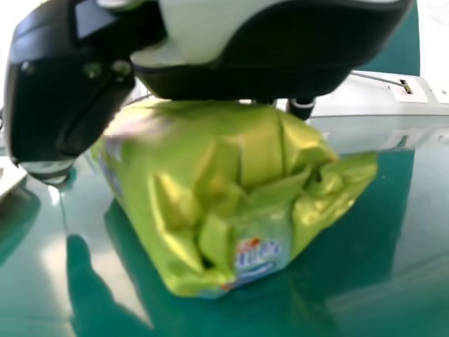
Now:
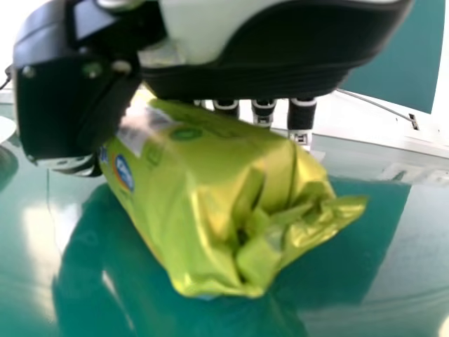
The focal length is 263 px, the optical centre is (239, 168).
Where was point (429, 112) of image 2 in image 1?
[419, 75]
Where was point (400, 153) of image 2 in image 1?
[399, 119]
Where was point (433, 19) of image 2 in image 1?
out of view
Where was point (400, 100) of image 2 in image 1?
[387, 69]
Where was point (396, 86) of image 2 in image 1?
[382, 55]
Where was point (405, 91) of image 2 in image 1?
[391, 58]
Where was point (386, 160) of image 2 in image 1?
[387, 128]
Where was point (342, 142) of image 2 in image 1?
[341, 119]
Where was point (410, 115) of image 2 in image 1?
[401, 81]
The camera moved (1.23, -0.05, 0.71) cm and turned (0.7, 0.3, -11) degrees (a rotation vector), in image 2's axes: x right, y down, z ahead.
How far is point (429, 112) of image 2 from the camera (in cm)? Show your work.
Same point in image 1: (419, 75)
Lens distortion: too large to triangulate
Depth by eye ~ 58.8 cm
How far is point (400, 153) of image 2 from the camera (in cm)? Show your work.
Same point in image 1: (399, 119)
Lens distortion: too large to triangulate
Depth by eye ~ 47.9 cm
